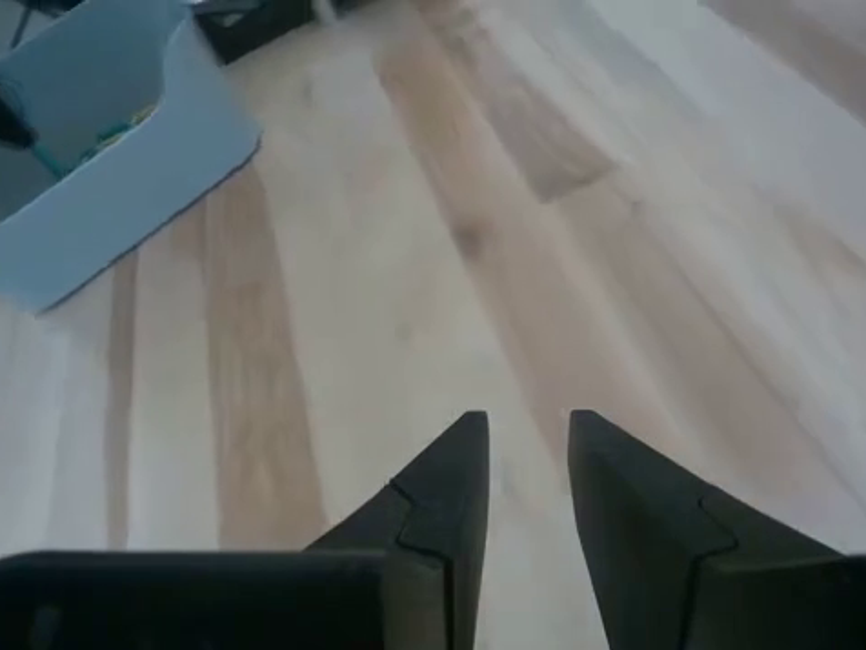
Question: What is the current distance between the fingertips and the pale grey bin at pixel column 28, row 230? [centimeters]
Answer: About 32.9 centimeters.

